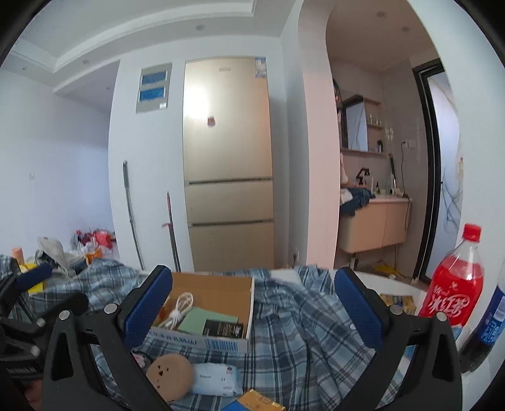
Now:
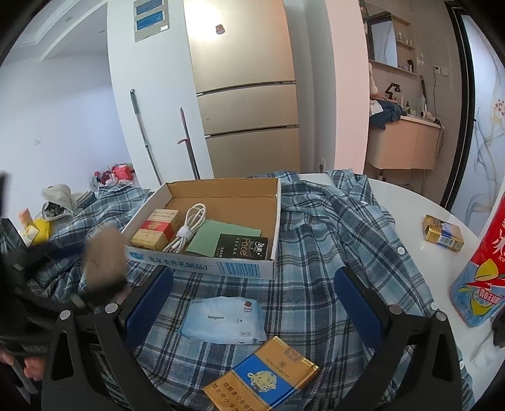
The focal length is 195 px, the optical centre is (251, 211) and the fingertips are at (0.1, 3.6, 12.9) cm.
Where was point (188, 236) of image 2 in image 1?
[179, 318]
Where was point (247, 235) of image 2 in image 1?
[227, 321]
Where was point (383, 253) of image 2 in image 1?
[333, 331]
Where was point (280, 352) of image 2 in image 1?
[256, 399]
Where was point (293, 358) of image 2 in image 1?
[265, 403]
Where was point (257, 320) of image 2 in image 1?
[236, 380]
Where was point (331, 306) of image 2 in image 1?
[293, 370]
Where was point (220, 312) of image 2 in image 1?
[208, 373]
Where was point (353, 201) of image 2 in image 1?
[312, 293]
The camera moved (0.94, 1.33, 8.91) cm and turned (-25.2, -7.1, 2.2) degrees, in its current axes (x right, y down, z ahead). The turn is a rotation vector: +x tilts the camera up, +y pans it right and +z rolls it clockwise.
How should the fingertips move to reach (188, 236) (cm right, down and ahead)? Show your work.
Same point in image 1: (179, 318)
Lens distortion: too large to triangulate
Estimated depth ≈ 28.5 cm
Right of the camera ≈ -9.6 cm
Down from the camera ≈ 3.9 cm
From the fingertips = (right, down, depth) - fingertips = (-9.6, 3.9, 28.5) - (0.1, 3.6, 12.9) = (-9.7, 0.3, 15.6) cm
If I closed now, would that point be between the fingertips? no
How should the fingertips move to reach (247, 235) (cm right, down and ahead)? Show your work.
Same point in image 1: (227, 321)
Lens distortion: too large to triangulate
Estimated depth ≈ 28.6 cm
Right of the camera = (x - centre x) * depth / focal length = (247 - 251) * 28.6 / 195 = -0.6 cm
Down from the camera = (y - centre y) * depth / focal length = (235 - 211) * 28.6 / 195 = 3.5 cm
From the fingertips = (right, down, depth) - fingertips = (-0.6, 3.5, 28.6) - (0.1, 3.6, 12.9) = (-0.7, -0.1, 15.7) cm
If I closed now, would that point be between the fingertips? no
